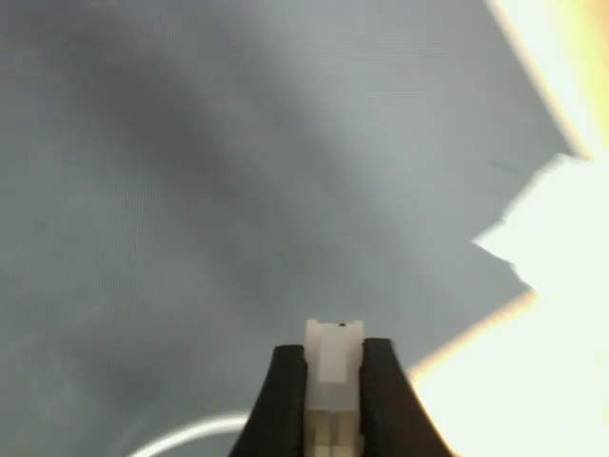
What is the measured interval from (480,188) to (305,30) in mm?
83

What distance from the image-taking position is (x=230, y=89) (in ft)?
0.605

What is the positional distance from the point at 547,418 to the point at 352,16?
187 millimetres

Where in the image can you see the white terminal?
(333, 374)

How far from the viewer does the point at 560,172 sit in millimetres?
209

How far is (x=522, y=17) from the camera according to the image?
18.7 centimetres

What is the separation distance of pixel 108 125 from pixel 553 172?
0.153 metres

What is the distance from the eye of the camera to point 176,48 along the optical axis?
0.178 m

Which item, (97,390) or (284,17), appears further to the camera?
(97,390)

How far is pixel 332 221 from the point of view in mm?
206

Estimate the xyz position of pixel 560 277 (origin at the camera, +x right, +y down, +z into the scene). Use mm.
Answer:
(99, 19, 226)

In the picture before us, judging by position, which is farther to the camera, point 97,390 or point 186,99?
point 97,390

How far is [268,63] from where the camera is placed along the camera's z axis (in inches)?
7.18

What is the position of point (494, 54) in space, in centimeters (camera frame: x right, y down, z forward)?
(6.1, -5.7, 18.9)

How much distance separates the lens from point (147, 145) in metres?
0.188

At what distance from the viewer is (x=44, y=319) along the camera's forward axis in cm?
20.8

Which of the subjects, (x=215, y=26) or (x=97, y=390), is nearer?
(x=215, y=26)

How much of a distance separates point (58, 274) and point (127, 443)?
0.251 feet
